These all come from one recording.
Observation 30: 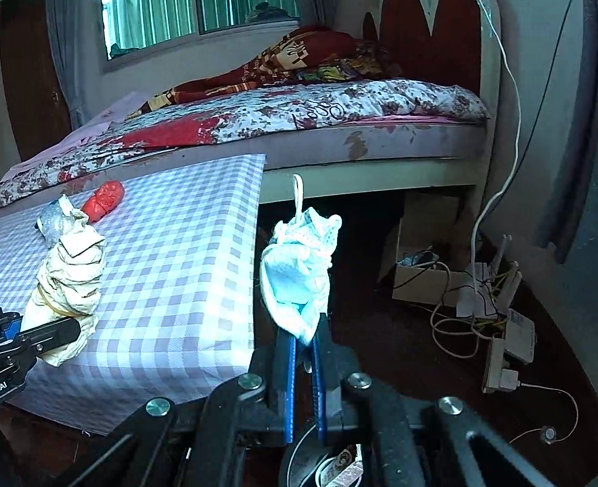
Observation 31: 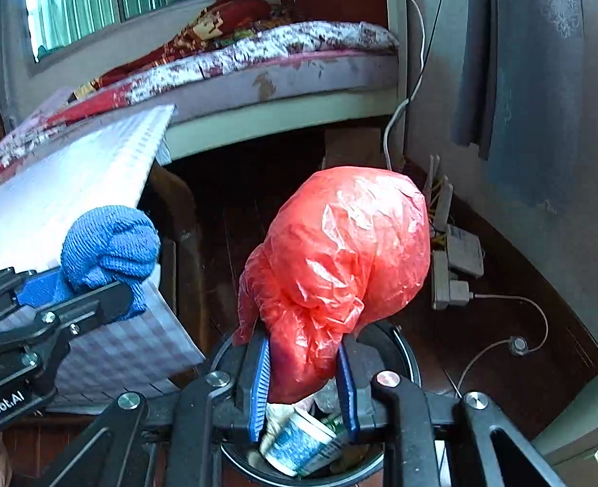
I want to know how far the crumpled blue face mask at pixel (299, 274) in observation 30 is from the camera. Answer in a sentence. That's 10.7 cm.
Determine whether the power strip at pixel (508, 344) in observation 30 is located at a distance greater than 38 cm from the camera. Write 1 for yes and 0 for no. 1
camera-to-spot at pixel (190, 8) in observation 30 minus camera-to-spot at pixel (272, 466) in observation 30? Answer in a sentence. Depth difference is 108.7 cm.
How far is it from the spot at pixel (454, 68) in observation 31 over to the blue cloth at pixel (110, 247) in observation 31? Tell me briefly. 84.9 cm
